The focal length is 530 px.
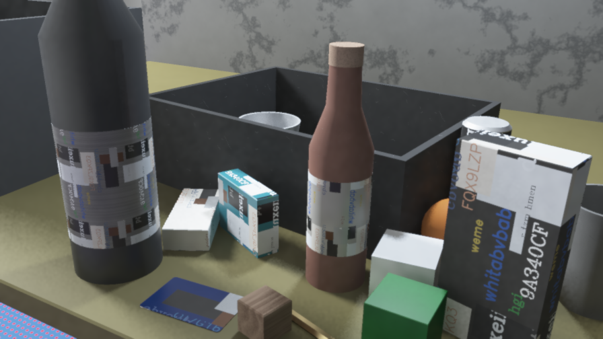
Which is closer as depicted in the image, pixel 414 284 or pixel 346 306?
pixel 414 284

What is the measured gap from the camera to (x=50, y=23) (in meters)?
0.442

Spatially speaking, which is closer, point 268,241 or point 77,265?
point 77,265

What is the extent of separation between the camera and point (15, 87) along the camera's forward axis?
0.692 metres

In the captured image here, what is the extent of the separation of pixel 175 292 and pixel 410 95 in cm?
47.2

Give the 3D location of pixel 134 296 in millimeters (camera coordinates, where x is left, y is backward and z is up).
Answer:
(156, -501, -120)

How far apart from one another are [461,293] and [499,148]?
13.0 cm

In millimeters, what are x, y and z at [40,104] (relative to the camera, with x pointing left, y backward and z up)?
(357, -731, 89)

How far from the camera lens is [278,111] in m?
0.969

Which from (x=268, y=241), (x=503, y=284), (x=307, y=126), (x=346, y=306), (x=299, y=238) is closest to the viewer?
(x=503, y=284)

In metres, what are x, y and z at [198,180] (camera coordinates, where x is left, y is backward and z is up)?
(0.136, -0.704, -0.015)

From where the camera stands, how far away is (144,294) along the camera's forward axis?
1.658ft

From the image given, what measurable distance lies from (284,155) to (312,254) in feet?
0.445

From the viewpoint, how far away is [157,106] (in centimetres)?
71.1

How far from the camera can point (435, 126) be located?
797mm

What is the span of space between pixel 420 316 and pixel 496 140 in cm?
14.5

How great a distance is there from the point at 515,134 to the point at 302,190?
575 mm

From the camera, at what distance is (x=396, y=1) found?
3.997 ft

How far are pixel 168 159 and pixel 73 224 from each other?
23.6 centimetres

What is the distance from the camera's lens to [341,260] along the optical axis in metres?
0.500

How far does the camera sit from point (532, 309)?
0.399 meters

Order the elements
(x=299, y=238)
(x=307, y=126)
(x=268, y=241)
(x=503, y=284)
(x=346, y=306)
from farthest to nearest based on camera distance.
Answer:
(x=307, y=126), (x=299, y=238), (x=268, y=241), (x=346, y=306), (x=503, y=284)

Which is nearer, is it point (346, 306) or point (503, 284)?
point (503, 284)
